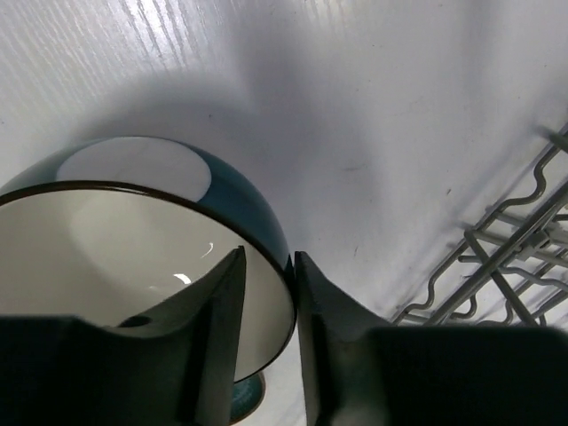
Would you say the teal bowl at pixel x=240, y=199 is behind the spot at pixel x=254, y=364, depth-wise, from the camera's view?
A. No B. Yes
A
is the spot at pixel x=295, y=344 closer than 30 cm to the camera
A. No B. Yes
B
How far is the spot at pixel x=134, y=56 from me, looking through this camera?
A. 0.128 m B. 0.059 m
A
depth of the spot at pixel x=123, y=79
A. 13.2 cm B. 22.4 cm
A
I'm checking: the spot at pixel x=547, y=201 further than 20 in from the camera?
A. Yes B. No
B
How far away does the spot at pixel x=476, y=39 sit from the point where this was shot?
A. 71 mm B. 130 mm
B
